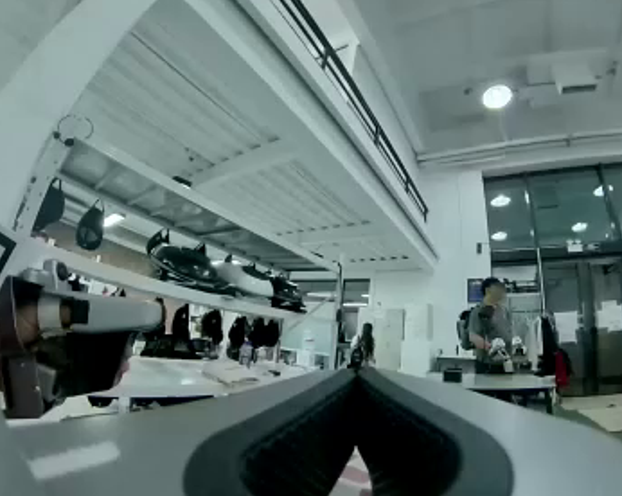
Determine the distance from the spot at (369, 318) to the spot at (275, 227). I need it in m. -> ~2.36 meters
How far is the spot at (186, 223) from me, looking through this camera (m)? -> ~1.65 meters
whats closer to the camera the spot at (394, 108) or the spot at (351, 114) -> the spot at (351, 114)
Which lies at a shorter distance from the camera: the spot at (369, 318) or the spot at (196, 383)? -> the spot at (196, 383)
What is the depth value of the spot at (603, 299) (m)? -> ~3.02 meters
